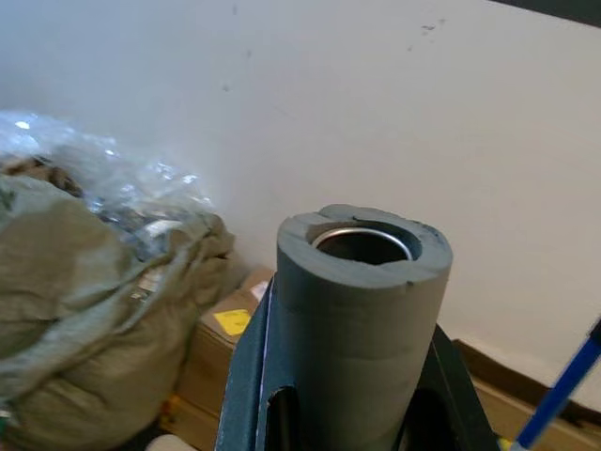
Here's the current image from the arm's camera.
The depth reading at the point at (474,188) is 83.0 centimetres.
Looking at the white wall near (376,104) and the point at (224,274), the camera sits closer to the white wall near (376,104).
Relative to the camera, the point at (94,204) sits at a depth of 86.6 centimetres.
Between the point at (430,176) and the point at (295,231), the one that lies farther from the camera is the point at (430,176).
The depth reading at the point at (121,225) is 83.4 centimetres.
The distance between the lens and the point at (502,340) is 88.7 centimetres.
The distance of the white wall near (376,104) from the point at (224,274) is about 55.5 centimetres.
